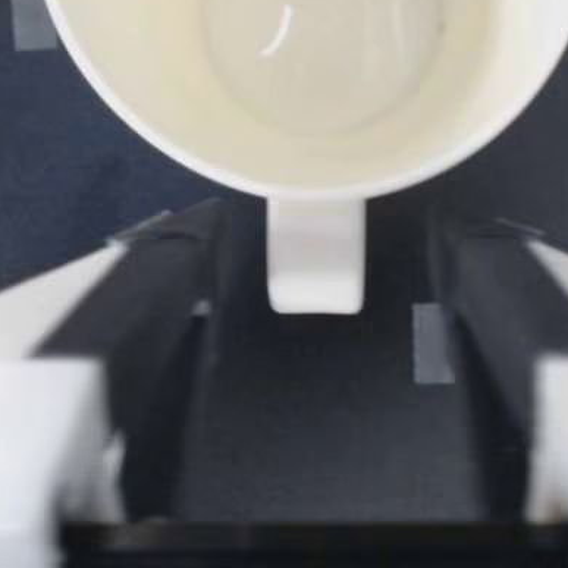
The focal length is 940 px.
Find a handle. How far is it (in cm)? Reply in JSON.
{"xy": [314, 256], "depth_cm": 15.0}
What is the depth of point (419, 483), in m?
0.225
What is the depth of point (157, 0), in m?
0.176
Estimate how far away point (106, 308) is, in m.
0.081
